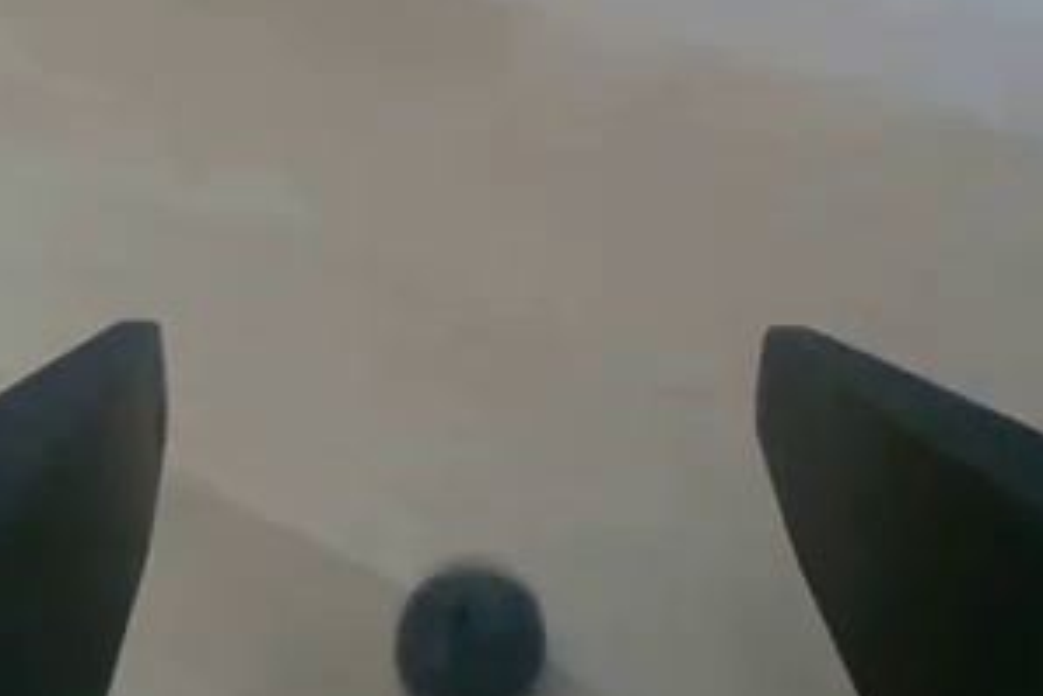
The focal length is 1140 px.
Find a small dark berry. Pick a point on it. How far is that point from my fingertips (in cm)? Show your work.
Where the fingertips would meet: pixel (483, 386), depth ≈ 10.9 cm
Small dark berry: pixel (474, 634), depth ≈ 12.5 cm
Ahead = object depth − fingertip depth = 12.5 − 10.9 = 1.6 cm
Right of the fingertips ≈ 0.1 cm
Down from the fingertips ≈ 3.0 cm
Total distance = √(ahead² + right² + down²) = √(1.6² + 0.1² + 3.0²) = 3.4 cm
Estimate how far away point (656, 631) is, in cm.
12.3
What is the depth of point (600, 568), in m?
0.129
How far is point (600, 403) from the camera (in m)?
0.144
